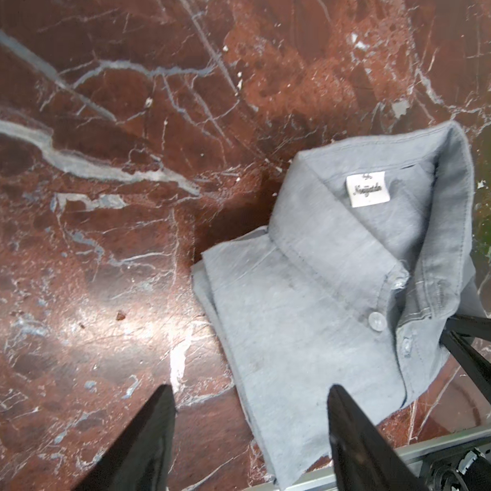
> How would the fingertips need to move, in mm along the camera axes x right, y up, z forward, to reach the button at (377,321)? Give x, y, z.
94, -3, 111
